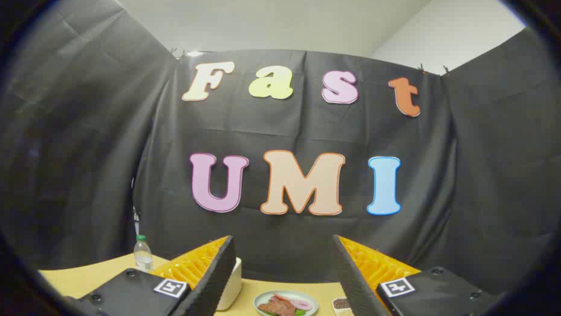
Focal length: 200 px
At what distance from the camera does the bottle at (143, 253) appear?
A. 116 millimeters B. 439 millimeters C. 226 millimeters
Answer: B
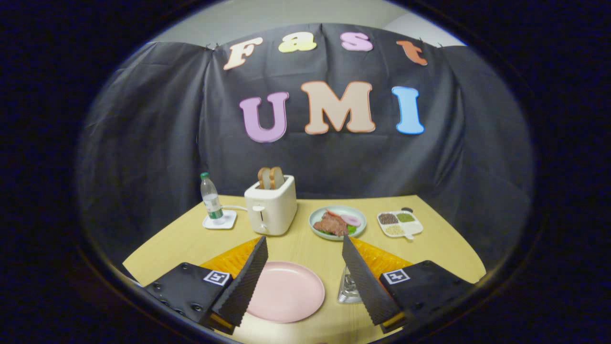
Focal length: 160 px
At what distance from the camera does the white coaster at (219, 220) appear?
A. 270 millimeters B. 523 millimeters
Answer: B
